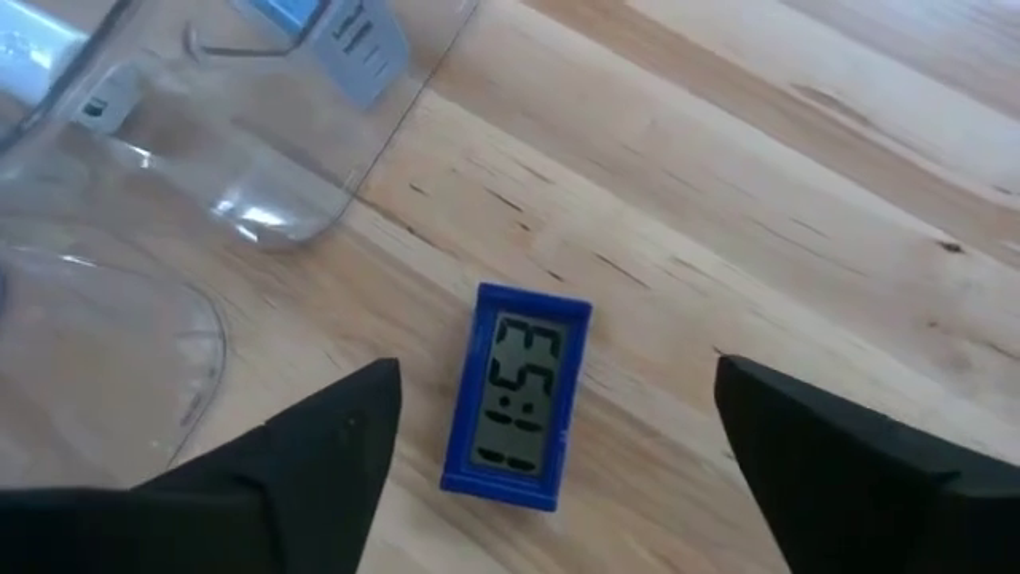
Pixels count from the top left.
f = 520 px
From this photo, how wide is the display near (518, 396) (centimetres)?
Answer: Looks like 3.4 cm.
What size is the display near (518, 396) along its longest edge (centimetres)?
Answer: It's 6.1 cm long.
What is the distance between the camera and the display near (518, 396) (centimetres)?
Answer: The depth is 15.4 cm.
